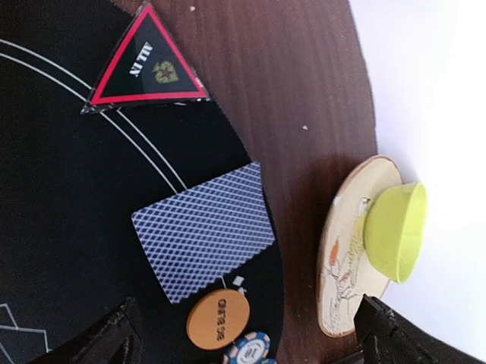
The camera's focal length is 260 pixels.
Is the orange disc near x=217, y=321 in front of the red triangle marker near x=148, y=61, as seen from the camera?
(A) No (B) Yes
Answer:
(A)
Determine whether the spot at x=152, y=32 or the striped chip near x=251, y=351 is closer to the camera.
(A) the striped chip near x=251, y=351 (B) the spot at x=152, y=32
Answer:
(B)
Tell me the distance between the orange disc near x=217, y=321 and the striped chip near x=251, y=351.
(A) 5 cm (B) 3 cm
Answer:
(A)
Who's farther from the camera here, the spot at x=134, y=213 or the spot at x=38, y=158?
(A) the spot at x=38, y=158 (B) the spot at x=134, y=213
Answer:
(B)
ok so the spot at x=468, y=136 and the spot at x=85, y=309, which one is further away from the camera in this shot
(A) the spot at x=85, y=309 (B) the spot at x=468, y=136
Answer:
(B)
Camera distance of the spot at x=49, y=331?
(A) 13 cm (B) 9 cm (C) 7 cm
Answer:
(B)
